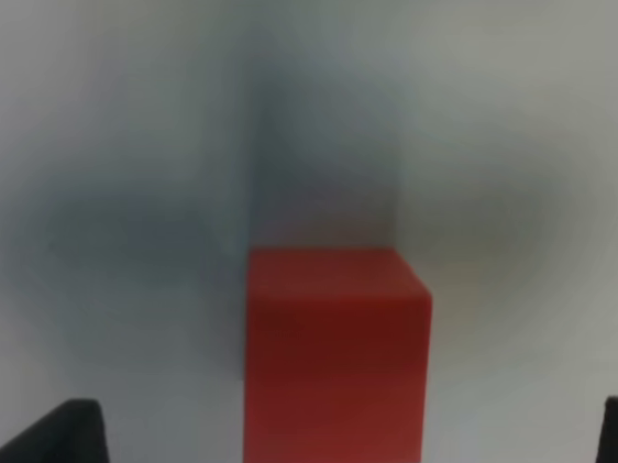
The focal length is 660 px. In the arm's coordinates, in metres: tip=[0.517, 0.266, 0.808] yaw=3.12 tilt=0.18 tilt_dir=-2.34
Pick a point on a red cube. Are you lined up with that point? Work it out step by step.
Red cube: at (333, 357)
Going straight down, the gripper lands at: (349, 375)
Error right in the picture ~ -0.003 m
Error up in the picture ~ 0.004 m
Picture right, in the arm's axes = (cos(yaw), sin(yaw)) = (cos(3.12), sin(3.12)) = (-1.000, 0.022)
Picture up, in the arm's axes = (-sin(yaw), cos(yaw)) = (-0.022, -1.000)
Move = error right * picture right + error up * picture up = -0.003 * (-1.000, 0.022) + 0.004 * (-0.022, -1.000) = (0.003, -0.004) m
Goal = tip + move = (0.517, 0.266) + (0.003, -0.004) = (0.520, 0.262) m
Length of the move = sqrt(0.003**2 + (-0.004)**2) = 0.005 m
Lined up (within 0.02 m)? 0.005 < 0.02, so yes
